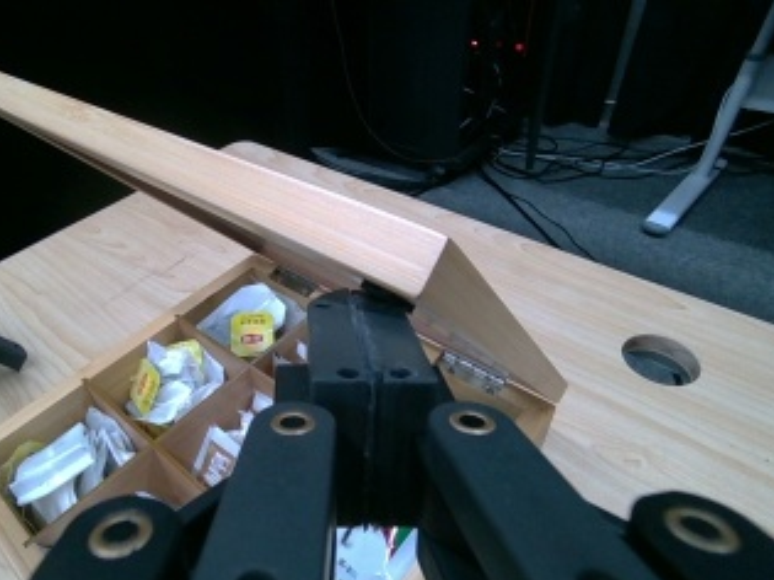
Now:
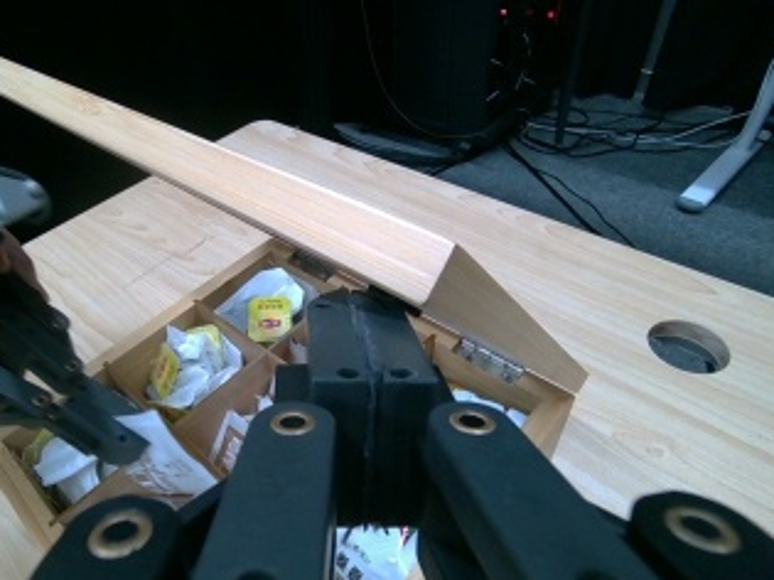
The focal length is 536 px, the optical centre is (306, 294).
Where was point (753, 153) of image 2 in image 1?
[711, 180]
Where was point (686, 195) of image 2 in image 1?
[651, 219]
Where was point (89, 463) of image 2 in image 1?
[67, 480]
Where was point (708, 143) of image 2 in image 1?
[670, 170]
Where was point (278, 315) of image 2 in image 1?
[261, 330]
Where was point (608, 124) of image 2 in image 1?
[575, 151]
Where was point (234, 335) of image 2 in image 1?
[216, 350]
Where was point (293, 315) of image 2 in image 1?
[276, 330]
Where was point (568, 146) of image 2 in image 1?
[539, 171]
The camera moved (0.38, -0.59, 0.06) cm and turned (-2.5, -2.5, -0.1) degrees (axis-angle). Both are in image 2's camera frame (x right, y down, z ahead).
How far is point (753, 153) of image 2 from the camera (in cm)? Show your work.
In image 1: (711, 180)
Lens distortion: small
With the camera's turn undone = (711, 180) rotated by (2.5, 2.5, 0.1) degrees = (754, 152)
Disparity in x = 754 - 753 = 1 px, too small to triangulate
Depth ~ 159.4 cm
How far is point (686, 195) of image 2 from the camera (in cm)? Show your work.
In image 1: (651, 219)
Lens distortion: small
With the camera's turn undone = (651, 219) rotated by (2.5, 2.5, 0.1) degrees = (688, 193)
Disparity in x = 688 - 686 = 2 px, too small to triangulate
Depth ~ 147.8 cm
